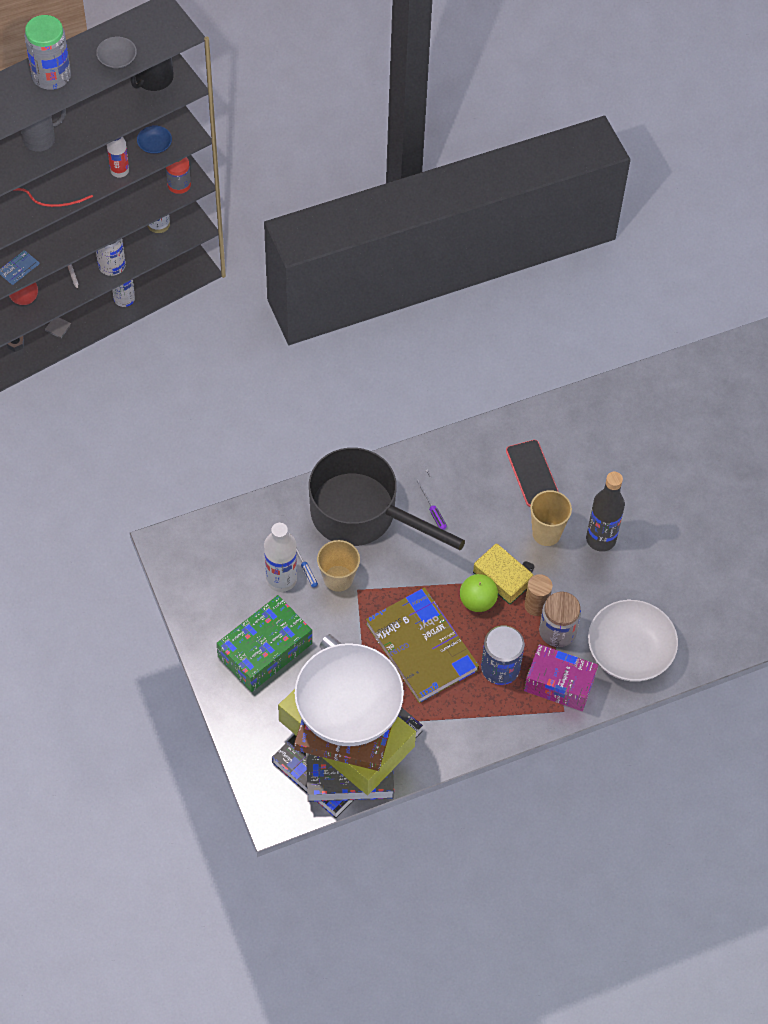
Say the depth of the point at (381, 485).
433 centimetres
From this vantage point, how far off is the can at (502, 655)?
404 centimetres
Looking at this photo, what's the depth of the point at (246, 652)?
408 centimetres
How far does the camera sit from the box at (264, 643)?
409 centimetres
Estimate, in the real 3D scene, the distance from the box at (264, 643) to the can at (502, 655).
44 centimetres
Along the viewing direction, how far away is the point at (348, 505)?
431 centimetres
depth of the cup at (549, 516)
429 centimetres
